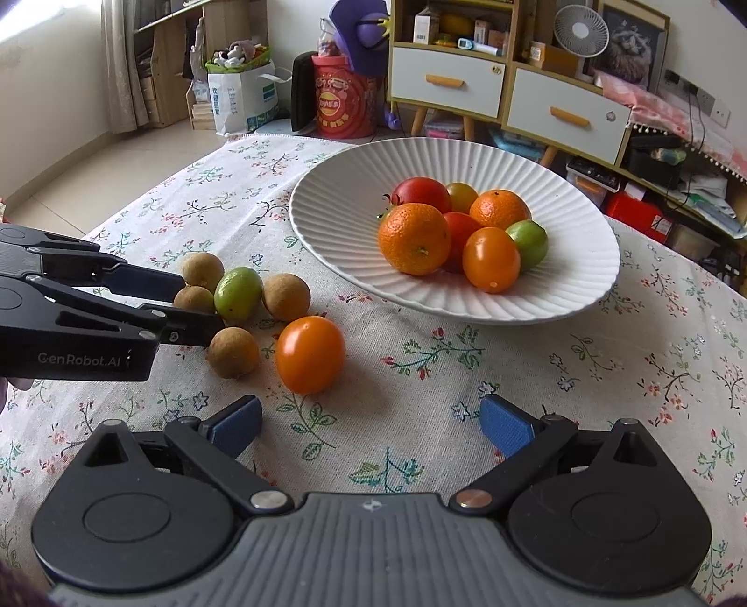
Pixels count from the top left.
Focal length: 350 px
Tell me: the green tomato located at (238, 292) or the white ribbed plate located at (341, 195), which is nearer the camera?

the green tomato

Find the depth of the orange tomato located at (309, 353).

approximately 14.3 cm

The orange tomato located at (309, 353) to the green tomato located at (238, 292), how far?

approximately 5.9 cm

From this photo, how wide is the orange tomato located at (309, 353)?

approximately 3.2 cm

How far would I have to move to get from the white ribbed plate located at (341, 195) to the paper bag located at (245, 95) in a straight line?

approximately 136.8 cm

